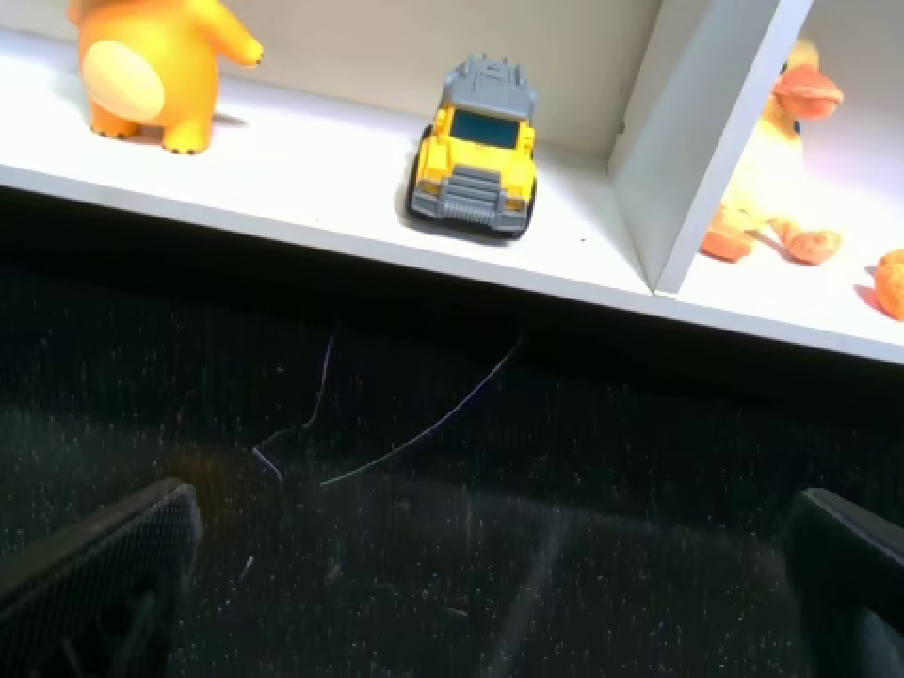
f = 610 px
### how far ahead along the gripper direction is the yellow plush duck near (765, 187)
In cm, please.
28.8 cm.

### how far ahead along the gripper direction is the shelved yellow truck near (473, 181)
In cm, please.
21.2 cm.

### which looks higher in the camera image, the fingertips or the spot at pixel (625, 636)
The fingertips.

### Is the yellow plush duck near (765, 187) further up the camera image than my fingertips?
Yes.

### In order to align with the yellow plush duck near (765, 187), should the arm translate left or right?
Right.

